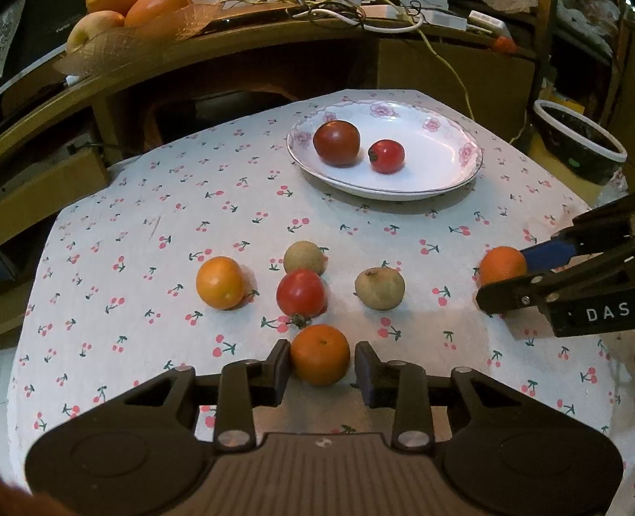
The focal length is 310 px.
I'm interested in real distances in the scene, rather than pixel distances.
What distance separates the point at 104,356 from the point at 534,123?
800 millimetres

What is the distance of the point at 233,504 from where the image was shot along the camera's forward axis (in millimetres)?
38

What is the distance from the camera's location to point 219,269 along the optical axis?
0.17 meters

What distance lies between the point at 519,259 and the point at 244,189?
0.756 ft

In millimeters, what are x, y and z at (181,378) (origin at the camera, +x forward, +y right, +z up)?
(84, -43, -37)

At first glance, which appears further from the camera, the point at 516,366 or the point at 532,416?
the point at 516,366

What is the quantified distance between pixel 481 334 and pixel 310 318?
0.11 metres

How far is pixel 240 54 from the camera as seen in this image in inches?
16.30

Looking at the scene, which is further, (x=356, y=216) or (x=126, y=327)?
(x=356, y=216)

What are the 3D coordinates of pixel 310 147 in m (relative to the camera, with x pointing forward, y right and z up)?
(0.282, -0.007, 0.106)

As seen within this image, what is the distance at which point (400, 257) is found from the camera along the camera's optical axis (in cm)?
20.9

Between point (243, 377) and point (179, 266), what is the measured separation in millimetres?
151

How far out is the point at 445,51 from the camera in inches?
15.86

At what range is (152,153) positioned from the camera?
33.4 centimetres

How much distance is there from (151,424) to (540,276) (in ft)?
0.56

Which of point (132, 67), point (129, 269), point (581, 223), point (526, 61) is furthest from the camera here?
point (526, 61)

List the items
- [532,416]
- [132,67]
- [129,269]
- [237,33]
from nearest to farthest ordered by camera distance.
[532,416] < [129,269] < [132,67] < [237,33]

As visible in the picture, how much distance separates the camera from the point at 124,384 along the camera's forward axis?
0.15 m

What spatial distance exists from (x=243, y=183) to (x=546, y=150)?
618mm

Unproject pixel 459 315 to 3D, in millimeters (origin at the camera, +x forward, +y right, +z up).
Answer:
(175, 89, -35)

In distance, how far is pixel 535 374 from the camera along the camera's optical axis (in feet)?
0.46

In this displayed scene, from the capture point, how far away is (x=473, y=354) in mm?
156
